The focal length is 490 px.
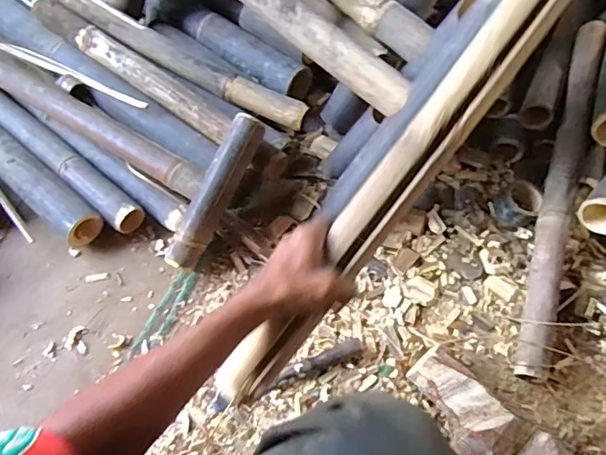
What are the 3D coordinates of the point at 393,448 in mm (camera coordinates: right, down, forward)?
(54, 135, 300)

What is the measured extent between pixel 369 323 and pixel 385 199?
32.2 centimetres

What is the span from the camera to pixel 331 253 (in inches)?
20.61

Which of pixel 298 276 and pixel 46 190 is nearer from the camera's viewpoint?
pixel 298 276

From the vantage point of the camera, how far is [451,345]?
79.4 cm

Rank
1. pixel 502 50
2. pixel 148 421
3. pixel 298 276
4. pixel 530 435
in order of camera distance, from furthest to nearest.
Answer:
pixel 530 435
pixel 502 50
pixel 298 276
pixel 148 421

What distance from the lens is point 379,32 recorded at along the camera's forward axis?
817mm

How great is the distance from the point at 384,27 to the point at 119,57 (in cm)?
48.3

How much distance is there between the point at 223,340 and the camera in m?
0.45

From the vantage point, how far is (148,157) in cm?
79.2

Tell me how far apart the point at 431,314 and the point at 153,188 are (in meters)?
0.51

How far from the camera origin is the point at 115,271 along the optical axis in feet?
2.63

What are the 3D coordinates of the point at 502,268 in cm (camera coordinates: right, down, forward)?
(32.4, 7.2, 86.0)

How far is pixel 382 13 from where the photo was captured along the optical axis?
2.648 ft

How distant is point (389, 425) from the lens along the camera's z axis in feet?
1.01

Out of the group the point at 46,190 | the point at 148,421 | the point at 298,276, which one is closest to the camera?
the point at 148,421

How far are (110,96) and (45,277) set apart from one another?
1.188ft

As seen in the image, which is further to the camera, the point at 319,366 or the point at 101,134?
the point at 101,134

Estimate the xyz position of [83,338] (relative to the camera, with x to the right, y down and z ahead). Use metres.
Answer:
(-0.352, 0.178, 0.737)

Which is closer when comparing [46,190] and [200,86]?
[46,190]

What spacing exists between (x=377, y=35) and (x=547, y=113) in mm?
318

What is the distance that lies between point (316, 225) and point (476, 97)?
0.20 meters

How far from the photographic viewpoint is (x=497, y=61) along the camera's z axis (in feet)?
1.75
